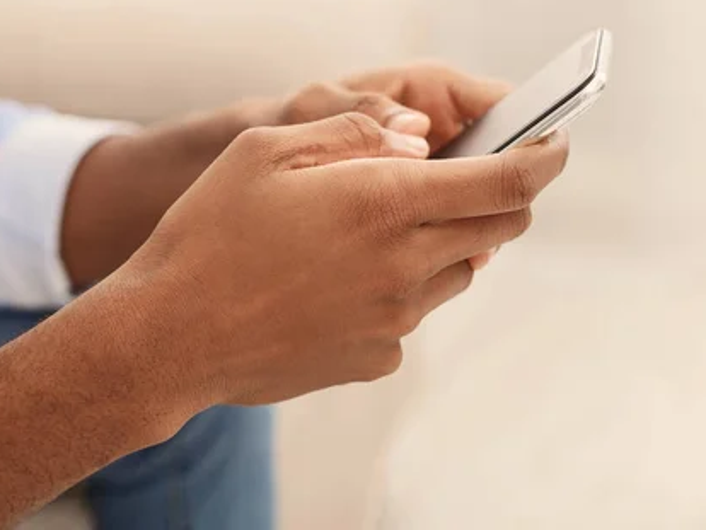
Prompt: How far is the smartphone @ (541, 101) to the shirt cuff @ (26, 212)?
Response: ~29.1 cm

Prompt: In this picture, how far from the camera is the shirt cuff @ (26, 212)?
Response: ~85.1 cm

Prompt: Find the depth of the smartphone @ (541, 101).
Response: ~66.0 cm

